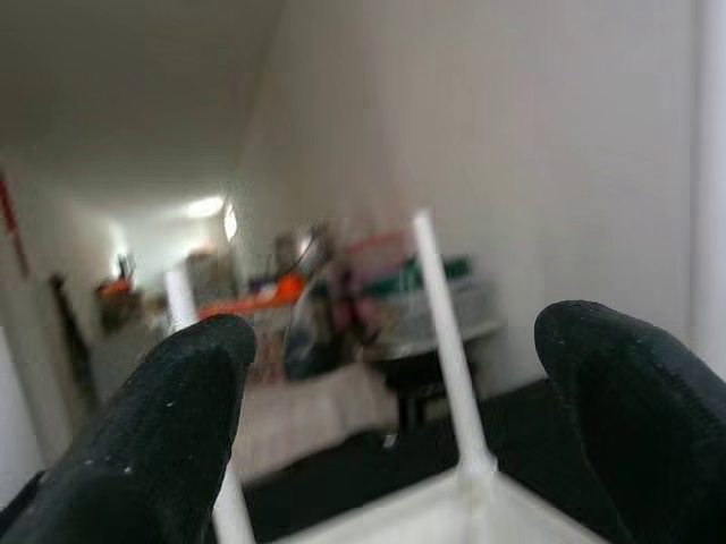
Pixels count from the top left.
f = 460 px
Along the viewing direction, how far away is the surface at (155, 473)? Answer: The estimated depth of the surface at (155, 473) from the camera is 6.0 cm.
Please give distance of the surface at (450, 375) from the surface at (119, 410). Answer: As the crow flies, the surface at (450, 375) to the surface at (119, 410) is 60.6 cm.
Need to know how much deeper the surface at (624, 92) is than the surface at (608, 419). Answer: The surface at (624, 92) sits deeper in the scene than the surface at (608, 419), by 78.0 cm.
Tell me the distance between the surface at (155, 473) and the surface at (624, 92). Answer: The direct distance between the surface at (155, 473) and the surface at (624, 92) works out to 100.6 cm.
How far back from the lens is the surface at (119, 410)? Answer: The distance between the lens and the surface at (119, 410) is 6.3 cm.
Relative to the camera, is the surface at (450, 375) farther off than the surface at (184, 331)? Write 1 for yes and 0 for no. Answer: 1
